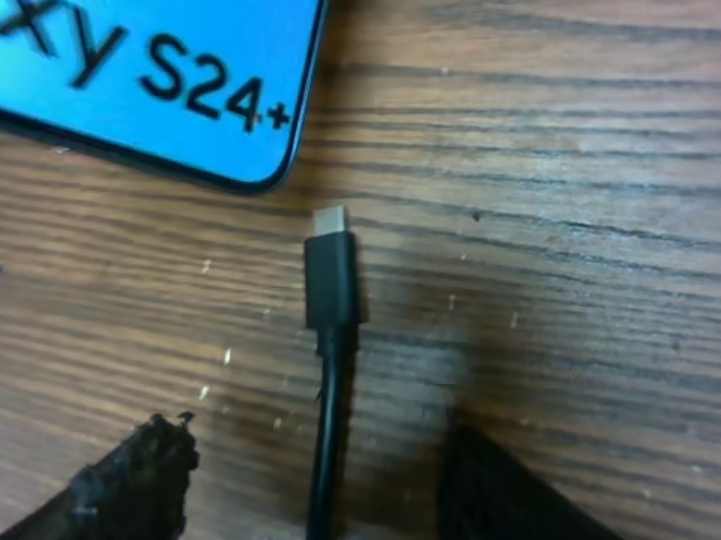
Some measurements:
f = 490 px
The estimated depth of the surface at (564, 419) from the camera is 9.8 cm.
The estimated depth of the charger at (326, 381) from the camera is 10.7 cm.
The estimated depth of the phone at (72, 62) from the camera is 5.7 cm.
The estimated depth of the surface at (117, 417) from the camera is 12.1 cm.
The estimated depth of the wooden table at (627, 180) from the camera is 10.0 cm.
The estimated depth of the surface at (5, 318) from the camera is 13.2 cm.
